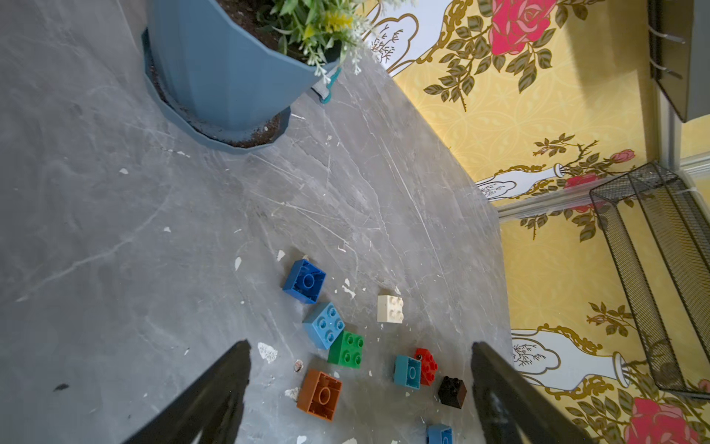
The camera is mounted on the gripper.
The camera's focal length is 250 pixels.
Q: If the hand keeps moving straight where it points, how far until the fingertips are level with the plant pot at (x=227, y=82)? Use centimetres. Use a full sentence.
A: Depth-wise, along the approach, the plant pot at (x=227, y=82) lies in front of the fingers by 13.2 centimetres.
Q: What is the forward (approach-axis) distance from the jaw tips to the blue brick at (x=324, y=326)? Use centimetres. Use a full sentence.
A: Along where the gripper points, the separation between its tips and the blue brick at (x=324, y=326) is 11.4 centimetres.
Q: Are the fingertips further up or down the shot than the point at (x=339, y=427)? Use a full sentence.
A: The fingertips are further up in the shot.
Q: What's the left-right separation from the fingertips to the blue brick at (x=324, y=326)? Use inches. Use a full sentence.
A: To line the gripper up with the blue brick at (x=324, y=326), it needs to move 1.3 inches left.
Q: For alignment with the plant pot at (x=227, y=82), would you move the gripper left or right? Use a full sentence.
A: With the gripper as reference, the plant pot at (x=227, y=82) sits to the left.
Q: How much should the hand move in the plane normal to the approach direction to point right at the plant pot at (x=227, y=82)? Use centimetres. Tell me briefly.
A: The gripper should go 9.0 centimetres left and 8.8 centimetres up.
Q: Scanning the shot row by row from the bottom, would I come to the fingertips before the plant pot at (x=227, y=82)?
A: Yes.
